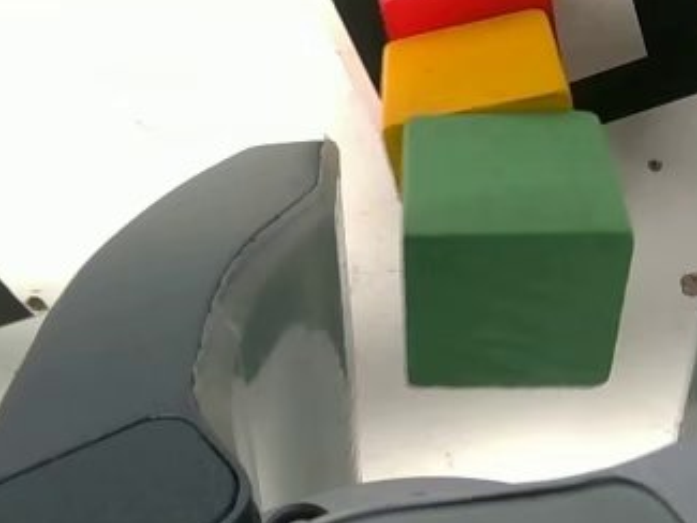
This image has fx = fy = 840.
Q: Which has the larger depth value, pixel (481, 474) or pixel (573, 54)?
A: pixel (481, 474)
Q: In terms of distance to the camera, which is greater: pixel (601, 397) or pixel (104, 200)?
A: pixel (601, 397)
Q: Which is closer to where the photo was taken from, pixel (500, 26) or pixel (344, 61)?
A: pixel (500, 26)
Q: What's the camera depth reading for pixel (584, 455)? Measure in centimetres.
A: 36.9
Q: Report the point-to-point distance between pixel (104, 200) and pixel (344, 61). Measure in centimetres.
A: 10.3
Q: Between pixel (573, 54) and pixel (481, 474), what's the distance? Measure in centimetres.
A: 20.6
